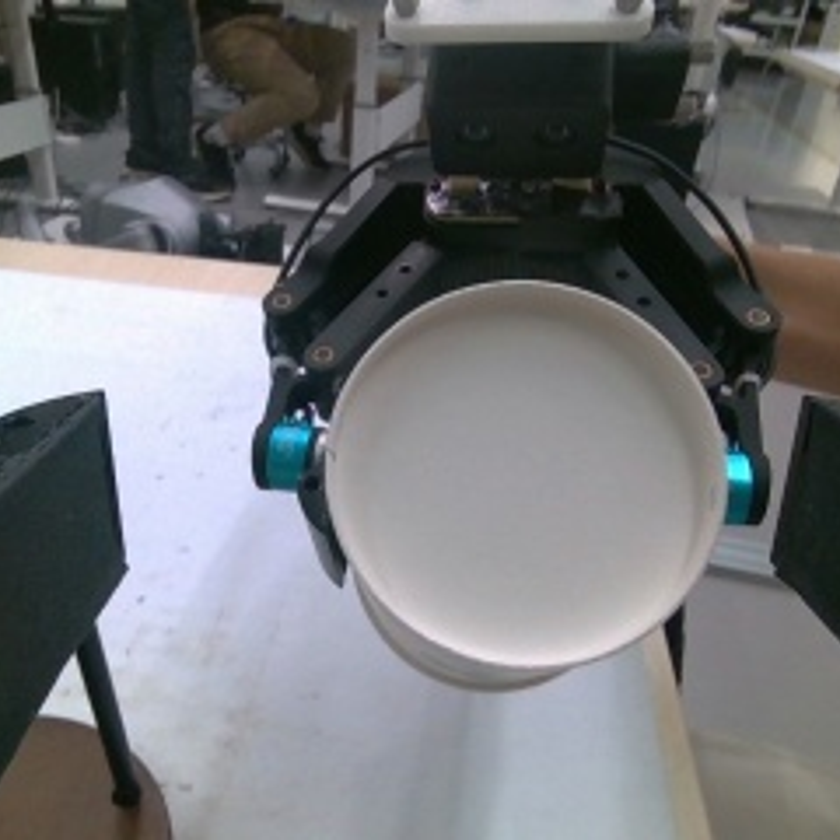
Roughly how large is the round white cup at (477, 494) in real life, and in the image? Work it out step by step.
Actual size ≈ 5.9 cm
Edges: (344, 545), (708, 406)
Size in pixels = √((708 - 344)² + (545 - 406)²) = 390 px
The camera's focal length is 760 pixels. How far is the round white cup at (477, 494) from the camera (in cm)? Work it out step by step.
Distance = focal length · actual size / size in pixels = 760 · 5.9 / 390 = 11.5 cm
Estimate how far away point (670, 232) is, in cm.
18.5
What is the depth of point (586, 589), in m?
0.12
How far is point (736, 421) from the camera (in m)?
0.16
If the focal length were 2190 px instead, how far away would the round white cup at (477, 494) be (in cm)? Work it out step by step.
Distance = focal length · actual size / size in pixels = 2190 · 5.9 / 390 = 33.1 cm
